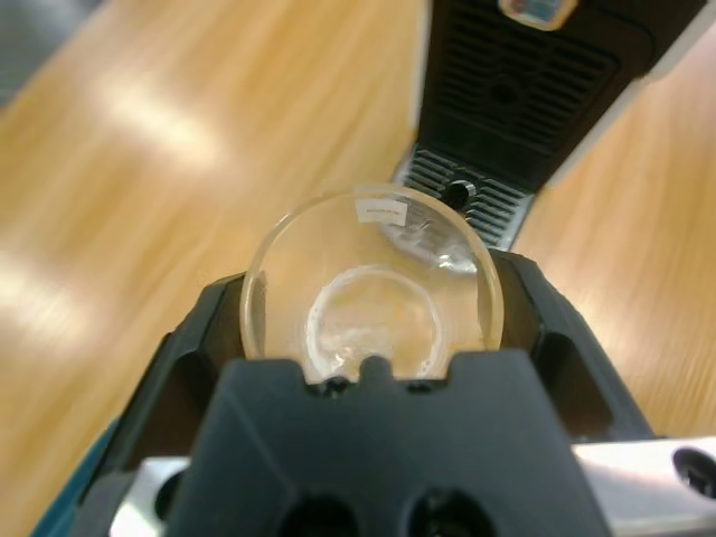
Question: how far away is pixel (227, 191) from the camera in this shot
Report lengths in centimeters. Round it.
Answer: The distance from the camera to pixel (227, 191) is 24 centimetres.

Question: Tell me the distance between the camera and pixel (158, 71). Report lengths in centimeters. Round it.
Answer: The estimated depth of pixel (158, 71) from the camera is 27 centimetres.

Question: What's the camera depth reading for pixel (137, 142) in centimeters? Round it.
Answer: By my estimate, pixel (137, 142) is 25 centimetres from the camera.

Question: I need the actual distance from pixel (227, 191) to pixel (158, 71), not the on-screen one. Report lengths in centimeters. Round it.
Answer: From pixel (227, 191) to pixel (158, 71) it is 13 centimetres.

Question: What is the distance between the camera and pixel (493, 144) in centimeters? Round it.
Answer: In this image, the depth of pixel (493, 144) is roughly 19 centimetres.

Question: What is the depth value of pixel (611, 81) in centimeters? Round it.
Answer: By my estimate, pixel (611, 81) is 13 centimetres from the camera.

